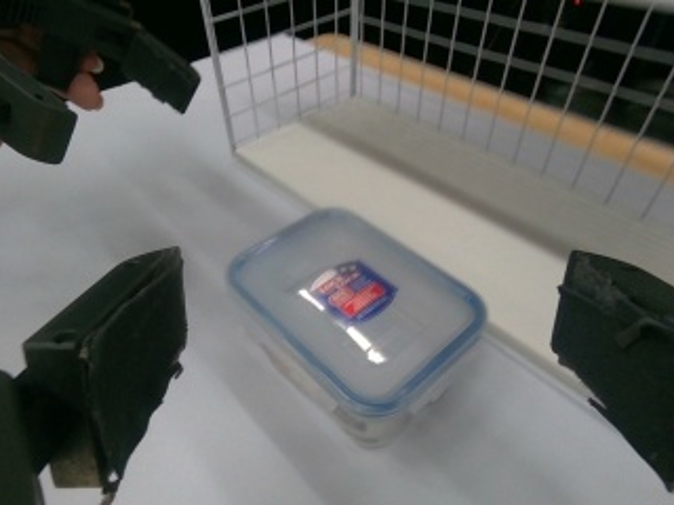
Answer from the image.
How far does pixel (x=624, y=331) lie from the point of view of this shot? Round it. approximately 3 inches
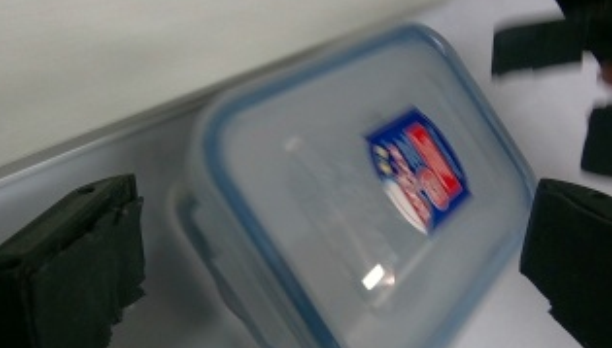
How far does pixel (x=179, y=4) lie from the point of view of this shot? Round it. approximately 6 inches
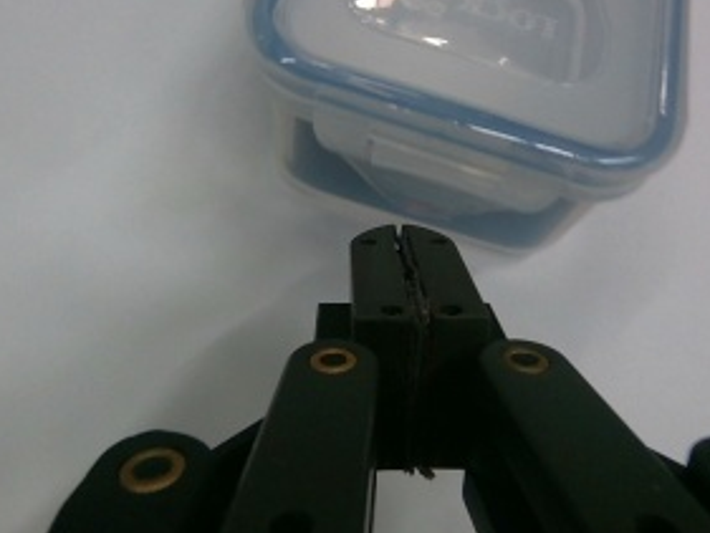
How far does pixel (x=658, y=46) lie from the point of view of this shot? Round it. approximately 5 inches
